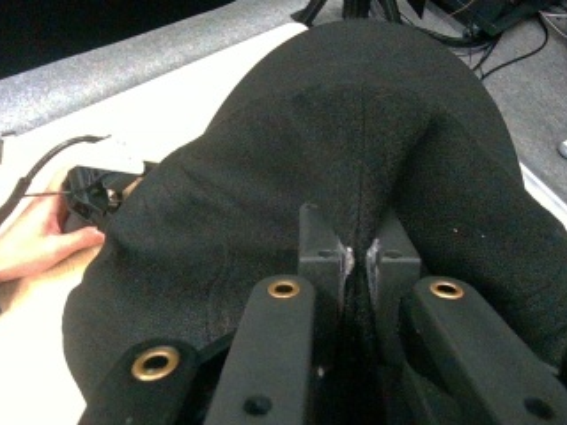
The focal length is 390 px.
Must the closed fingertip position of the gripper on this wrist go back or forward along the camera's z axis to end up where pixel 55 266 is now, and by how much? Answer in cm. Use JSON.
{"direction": "forward", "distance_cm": 35.8}

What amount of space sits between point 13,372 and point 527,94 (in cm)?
169.7

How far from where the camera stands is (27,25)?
4.122ft

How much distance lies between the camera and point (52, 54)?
1.362 m

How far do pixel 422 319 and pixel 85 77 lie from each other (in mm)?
1627

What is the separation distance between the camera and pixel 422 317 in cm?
6.7

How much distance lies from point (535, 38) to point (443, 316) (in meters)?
1.995

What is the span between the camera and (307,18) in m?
1.510

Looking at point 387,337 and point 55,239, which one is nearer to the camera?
point 387,337

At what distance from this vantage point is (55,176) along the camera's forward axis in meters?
0.423

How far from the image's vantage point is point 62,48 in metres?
1.364

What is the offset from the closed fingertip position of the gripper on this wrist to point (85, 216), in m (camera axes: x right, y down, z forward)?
(-0.218, -0.002, 0.295)

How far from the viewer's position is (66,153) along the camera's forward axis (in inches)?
15.76

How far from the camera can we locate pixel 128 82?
1413 mm

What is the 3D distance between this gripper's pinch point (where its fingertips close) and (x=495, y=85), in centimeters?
163.7

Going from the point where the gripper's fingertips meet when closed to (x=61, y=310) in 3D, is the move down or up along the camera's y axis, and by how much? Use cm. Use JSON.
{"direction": "down", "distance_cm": 10.4}

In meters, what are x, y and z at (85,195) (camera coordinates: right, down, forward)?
(-0.196, -0.017, 0.394)

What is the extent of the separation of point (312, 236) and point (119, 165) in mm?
348

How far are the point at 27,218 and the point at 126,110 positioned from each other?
0.224 metres

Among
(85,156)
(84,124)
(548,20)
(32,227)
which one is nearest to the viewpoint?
(85,156)

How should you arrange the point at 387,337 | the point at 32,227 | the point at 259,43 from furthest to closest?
the point at 259,43, the point at 32,227, the point at 387,337

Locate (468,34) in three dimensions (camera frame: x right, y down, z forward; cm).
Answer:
(78.3, -75.3, 157.7)

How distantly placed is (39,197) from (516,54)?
176.8cm

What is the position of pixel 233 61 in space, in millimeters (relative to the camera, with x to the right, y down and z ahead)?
(-81, -246, 630)

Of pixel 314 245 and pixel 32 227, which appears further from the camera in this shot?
pixel 32 227

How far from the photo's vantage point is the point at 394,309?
79 millimetres

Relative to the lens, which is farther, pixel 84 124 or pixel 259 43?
pixel 259 43
